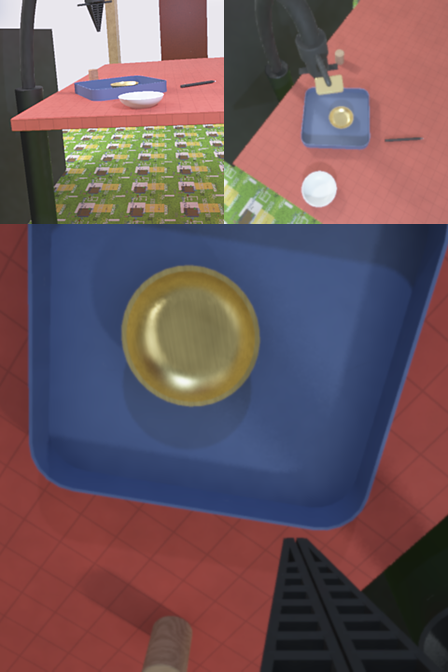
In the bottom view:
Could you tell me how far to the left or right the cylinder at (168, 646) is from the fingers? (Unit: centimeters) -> left: 6.2 centimeters
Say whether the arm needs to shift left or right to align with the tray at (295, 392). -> right
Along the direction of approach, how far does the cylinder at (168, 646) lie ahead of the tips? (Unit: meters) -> 0.153 meters
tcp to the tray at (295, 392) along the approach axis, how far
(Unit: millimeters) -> 175 millimeters
